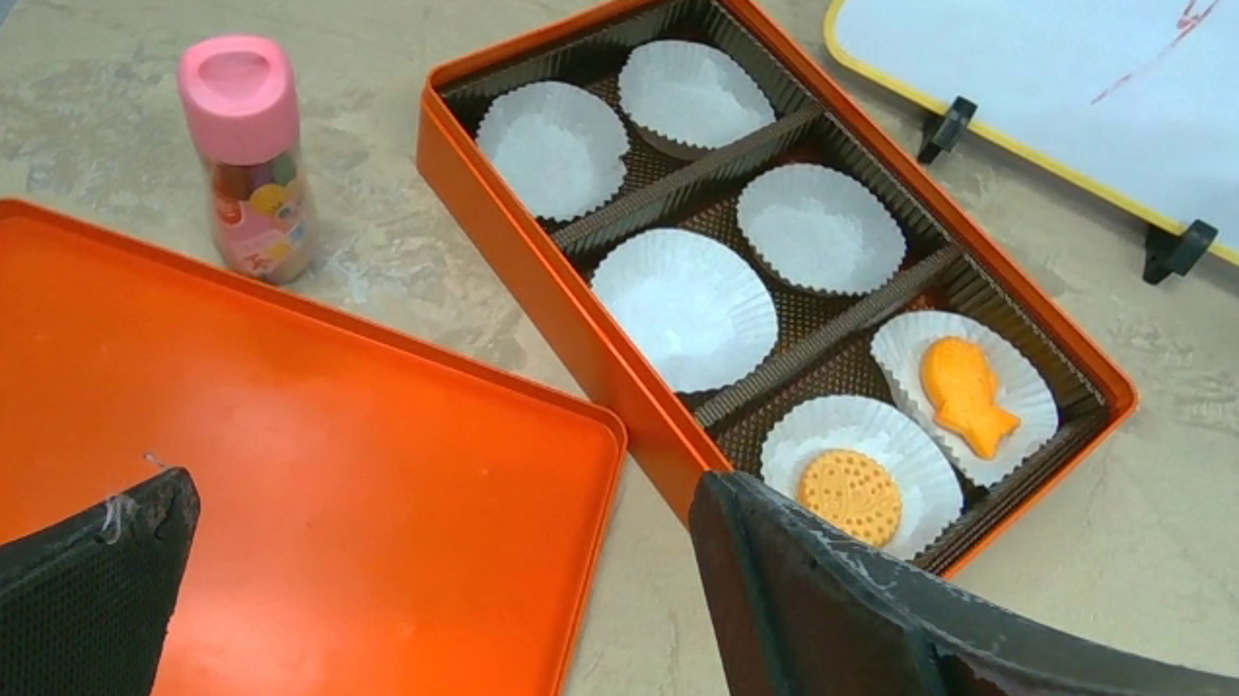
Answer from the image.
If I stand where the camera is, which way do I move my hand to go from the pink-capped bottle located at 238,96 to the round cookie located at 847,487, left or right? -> Right.
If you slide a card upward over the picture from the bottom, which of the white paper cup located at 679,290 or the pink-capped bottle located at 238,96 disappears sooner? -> The white paper cup.
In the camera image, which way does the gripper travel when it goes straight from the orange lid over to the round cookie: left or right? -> Right.
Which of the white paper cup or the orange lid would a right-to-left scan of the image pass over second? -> The orange lid.
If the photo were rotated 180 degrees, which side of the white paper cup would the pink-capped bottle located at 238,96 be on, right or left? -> Right.
